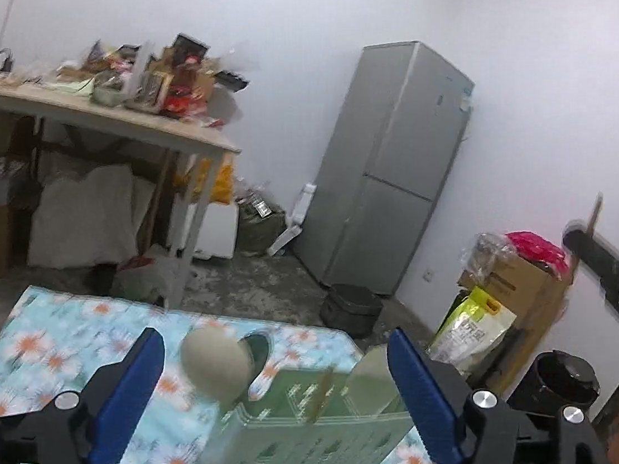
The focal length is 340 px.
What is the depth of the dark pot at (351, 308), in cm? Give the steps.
Physical size ≈ 28.9 cm
Edges: (324, 298), (376, 321)
Size in the image = √((376 − 324)² + (321 − 298)²) = 57 px
Distance from the camera = focal length × physical size / size in the image = 340 × 28.9 / 57 = 172.4 cm
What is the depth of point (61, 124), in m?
1.602
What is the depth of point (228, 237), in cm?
188.0
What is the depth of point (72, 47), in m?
1.627
